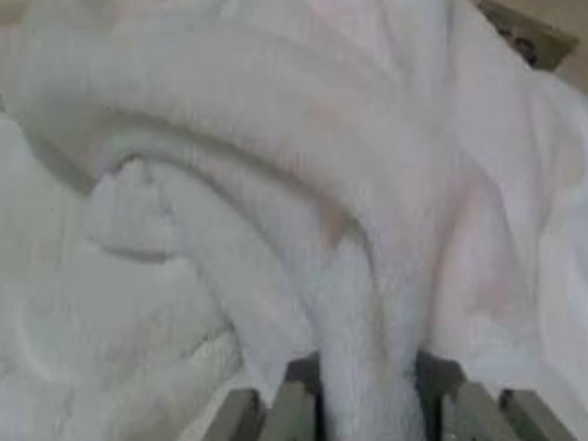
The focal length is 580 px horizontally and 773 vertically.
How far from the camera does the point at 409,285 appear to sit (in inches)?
7.89

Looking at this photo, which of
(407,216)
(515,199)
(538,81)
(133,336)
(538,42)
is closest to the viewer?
(407,216)

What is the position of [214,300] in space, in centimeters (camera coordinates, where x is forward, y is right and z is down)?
(25.7, -3.3, 2.5)

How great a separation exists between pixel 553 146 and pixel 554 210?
0.04 meters

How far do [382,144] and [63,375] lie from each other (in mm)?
150

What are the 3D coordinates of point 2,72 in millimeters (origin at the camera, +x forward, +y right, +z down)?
(434, -209, -81)

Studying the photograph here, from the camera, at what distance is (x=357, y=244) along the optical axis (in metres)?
0.21

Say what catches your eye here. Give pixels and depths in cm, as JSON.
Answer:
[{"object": "towel", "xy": [302, 146], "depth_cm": 22.6}]

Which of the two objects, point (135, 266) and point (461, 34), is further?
point (461, 34)

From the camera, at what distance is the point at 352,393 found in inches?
7.18

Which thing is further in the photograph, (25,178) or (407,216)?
(25,178)

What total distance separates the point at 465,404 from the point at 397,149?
9.5 cm

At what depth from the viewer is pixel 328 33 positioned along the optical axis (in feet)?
1.01

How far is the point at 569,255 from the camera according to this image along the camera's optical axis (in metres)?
0.29

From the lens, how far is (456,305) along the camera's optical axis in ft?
0.71

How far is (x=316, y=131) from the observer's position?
0.23 meters

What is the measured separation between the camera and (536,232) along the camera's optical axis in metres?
0.29

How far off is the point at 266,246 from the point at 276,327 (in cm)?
2.7
